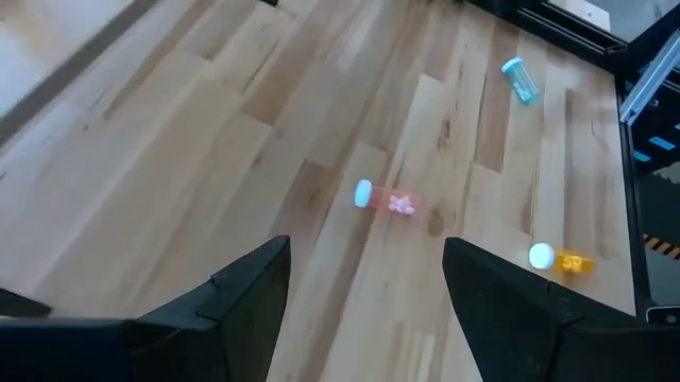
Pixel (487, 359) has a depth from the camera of 3.2 inches.
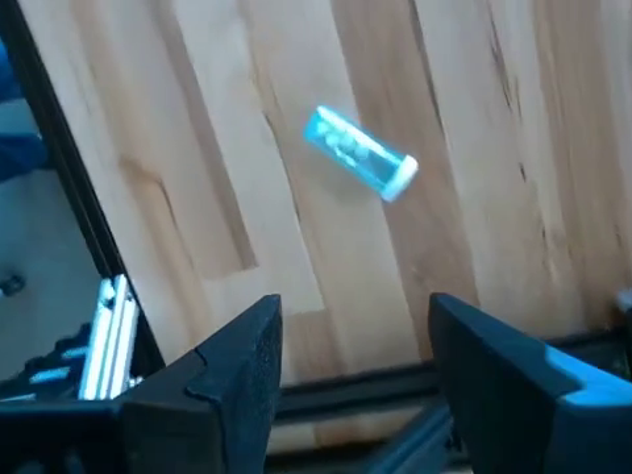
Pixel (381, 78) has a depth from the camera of 9.6 inches.
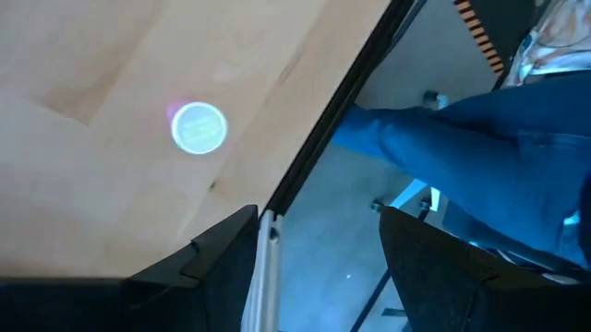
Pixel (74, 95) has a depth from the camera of 7.1 inches.
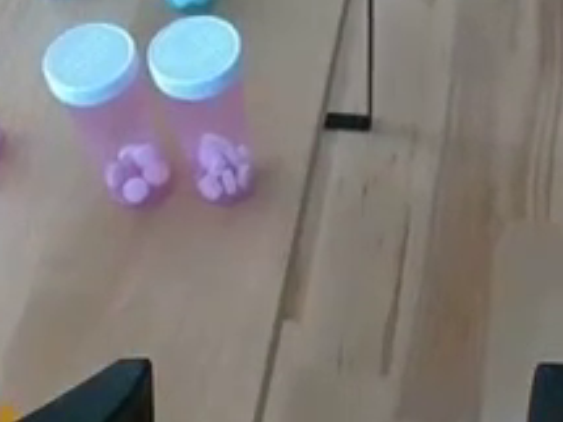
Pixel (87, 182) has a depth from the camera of 11.5 inches.
